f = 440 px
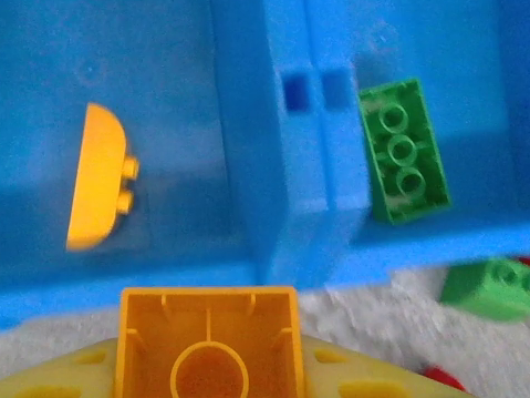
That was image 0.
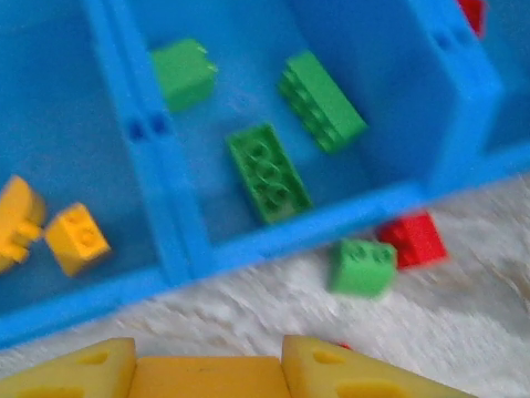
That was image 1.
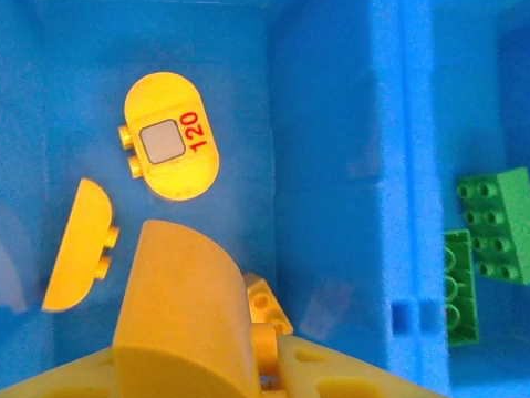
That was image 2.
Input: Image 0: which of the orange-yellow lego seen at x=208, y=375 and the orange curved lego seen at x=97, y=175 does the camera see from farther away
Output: The orange curved lego.
